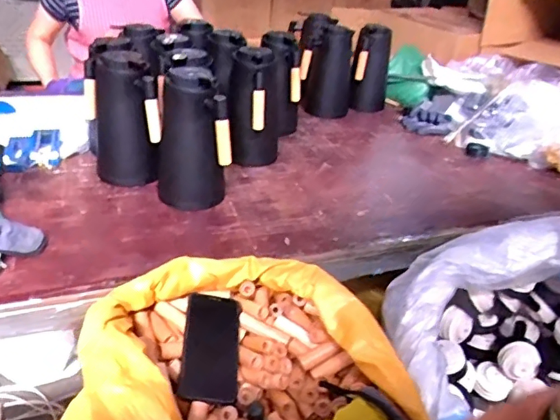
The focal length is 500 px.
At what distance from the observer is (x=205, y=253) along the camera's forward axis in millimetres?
850

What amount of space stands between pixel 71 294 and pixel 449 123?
1.014 m

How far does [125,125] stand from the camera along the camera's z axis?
0.981 m

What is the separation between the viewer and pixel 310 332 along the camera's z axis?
75.0 centimetres

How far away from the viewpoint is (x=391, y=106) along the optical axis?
1.477 metres

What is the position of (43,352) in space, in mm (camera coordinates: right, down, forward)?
(-674, 407, 1439)

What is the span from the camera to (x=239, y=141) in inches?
43.98

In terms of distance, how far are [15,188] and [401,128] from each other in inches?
36.48

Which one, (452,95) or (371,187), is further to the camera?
(452,95)

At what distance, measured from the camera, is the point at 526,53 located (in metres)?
1.568

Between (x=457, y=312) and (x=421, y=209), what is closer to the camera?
(x=457, y=312)

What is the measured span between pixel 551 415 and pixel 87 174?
0.937 meters

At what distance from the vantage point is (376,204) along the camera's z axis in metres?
1.017

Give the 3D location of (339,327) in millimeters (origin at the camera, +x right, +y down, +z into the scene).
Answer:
(83, 165, 708)

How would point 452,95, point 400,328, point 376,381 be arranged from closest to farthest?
point 376,381 → point 400,328 → point 452,95

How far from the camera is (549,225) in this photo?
0.812m

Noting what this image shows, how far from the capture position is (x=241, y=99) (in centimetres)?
105.7

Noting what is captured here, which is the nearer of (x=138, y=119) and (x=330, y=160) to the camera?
(x=138, y=119)

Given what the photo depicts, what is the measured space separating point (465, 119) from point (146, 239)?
2.955 ft

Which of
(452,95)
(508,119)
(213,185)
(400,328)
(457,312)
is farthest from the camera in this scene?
(452,95)

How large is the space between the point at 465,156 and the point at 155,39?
77.3 centimetres

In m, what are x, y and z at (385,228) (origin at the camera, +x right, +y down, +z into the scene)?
(0.197, 0.034, 0.942)

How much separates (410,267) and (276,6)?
2.083m
